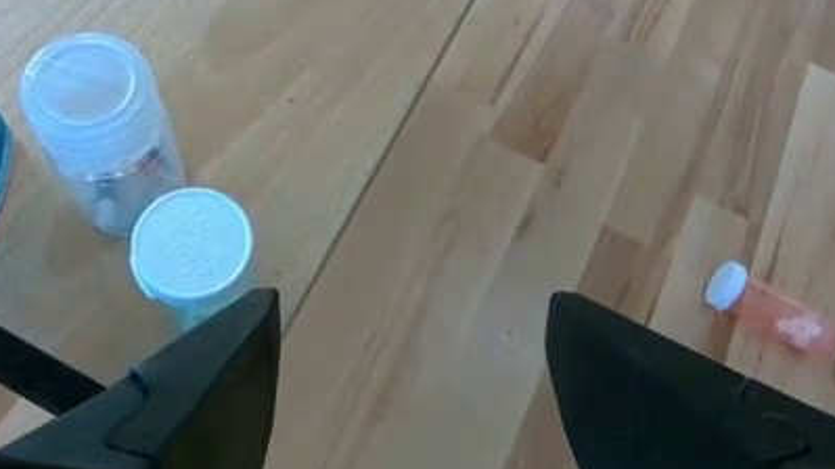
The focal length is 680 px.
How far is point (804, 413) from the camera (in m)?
0.067
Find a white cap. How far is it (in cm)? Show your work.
Location: (725, 287)
Endpoints: (715, 309), (738, 262)
Apparent size = √((738 − 715)² + (309 − 262)²) = 52 px
True size ≈ 2.8 cm
Distance from the camera = focal length × true size ÷ apparent size = 680 × 2.8 ÷ 52 = 36.6 cm
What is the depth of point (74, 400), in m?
0.158
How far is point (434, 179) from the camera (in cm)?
39.6
